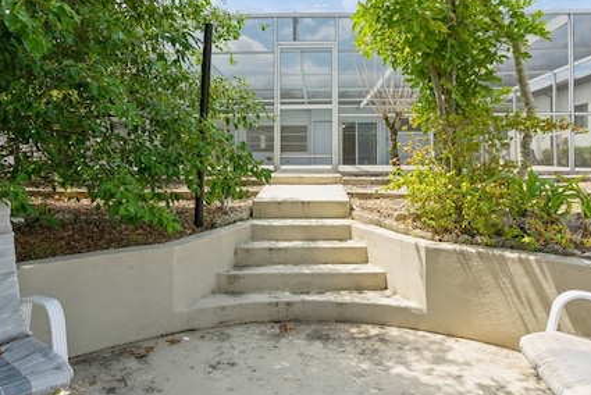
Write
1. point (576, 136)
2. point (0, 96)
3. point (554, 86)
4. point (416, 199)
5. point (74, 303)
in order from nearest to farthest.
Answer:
point (0, 96) < point (74, 303) < point (416, 199) < point (576, 136) < point (554, 86)

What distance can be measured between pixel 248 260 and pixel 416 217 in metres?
1.54

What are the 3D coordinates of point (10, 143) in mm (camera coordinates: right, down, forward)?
(-1867, -358, 2716)

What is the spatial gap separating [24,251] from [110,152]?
1.04m

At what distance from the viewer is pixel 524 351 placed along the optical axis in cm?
196

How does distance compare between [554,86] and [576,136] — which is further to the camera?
[554,86]

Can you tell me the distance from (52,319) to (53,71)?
4.25 feet

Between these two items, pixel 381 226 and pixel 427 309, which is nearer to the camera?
pixel 427 309

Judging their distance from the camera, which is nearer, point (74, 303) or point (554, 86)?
point (74, 303)

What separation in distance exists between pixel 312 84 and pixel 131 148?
869 centimetres

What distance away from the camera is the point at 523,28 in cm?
319

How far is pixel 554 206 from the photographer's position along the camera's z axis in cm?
302

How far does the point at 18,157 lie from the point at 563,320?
3.52 meters

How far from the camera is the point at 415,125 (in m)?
3.70

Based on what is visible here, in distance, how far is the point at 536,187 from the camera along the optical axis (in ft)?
9.96

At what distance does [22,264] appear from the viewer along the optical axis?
8.66 feet

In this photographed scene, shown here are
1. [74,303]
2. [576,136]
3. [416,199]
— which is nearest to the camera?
[74,303]

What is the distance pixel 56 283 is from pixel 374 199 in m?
3.51

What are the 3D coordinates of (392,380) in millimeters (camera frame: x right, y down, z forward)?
(561, 1042, 2484)

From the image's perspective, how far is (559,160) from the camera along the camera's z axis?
11.2m

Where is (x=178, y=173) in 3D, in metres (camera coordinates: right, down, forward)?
(-0.79, -0.17, 2.82)

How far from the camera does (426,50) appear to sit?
311 centimetres

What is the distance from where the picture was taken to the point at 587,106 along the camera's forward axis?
12.0 metres
